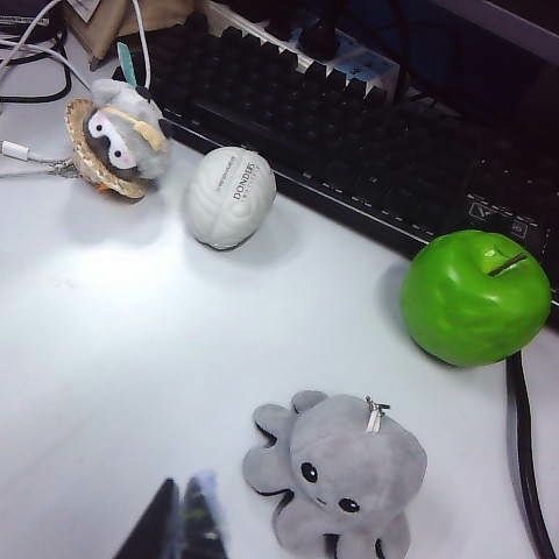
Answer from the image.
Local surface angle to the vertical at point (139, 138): 37 deg
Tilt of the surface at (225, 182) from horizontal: 25 deg
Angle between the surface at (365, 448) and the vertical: 64 deg
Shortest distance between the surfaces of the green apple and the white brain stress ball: 96 millimeters
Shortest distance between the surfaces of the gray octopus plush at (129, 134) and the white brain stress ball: 21 millimeters
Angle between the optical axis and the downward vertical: 43 deg
